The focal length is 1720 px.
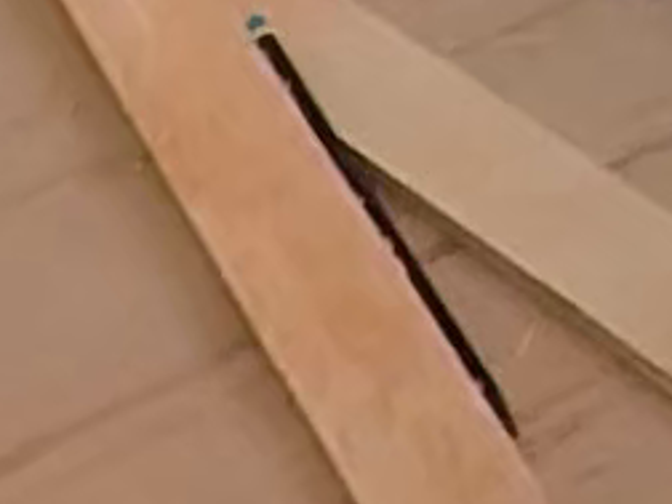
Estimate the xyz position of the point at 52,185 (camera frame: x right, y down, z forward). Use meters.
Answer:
(-0.093, -0.022, 0.567)

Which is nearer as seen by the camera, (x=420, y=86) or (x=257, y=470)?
(x=257, y=470)

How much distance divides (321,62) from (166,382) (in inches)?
4.67

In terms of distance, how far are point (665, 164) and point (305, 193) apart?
12.2 centimetres

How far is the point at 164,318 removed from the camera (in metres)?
0.538

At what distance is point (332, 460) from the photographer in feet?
1.623

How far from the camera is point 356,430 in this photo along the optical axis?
0.492 meters

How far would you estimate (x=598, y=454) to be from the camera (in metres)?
0.499

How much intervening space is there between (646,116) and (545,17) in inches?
2.07

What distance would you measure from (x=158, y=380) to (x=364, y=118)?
10.7cm

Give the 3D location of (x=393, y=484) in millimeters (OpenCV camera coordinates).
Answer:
(16, 66, 489)

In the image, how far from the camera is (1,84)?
1.921 feet

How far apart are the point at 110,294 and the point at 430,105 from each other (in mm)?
119

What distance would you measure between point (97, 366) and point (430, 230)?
112 millimetres

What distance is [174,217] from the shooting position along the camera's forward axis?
1.802 feet

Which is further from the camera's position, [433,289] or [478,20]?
[478,20]

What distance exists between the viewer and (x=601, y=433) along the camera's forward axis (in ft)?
1.649

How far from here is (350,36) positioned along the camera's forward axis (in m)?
0.573

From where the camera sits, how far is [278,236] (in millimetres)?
520

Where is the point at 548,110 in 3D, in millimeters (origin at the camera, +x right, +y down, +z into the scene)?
(71, -48, 579)

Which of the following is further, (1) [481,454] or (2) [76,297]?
(2) [76,297]
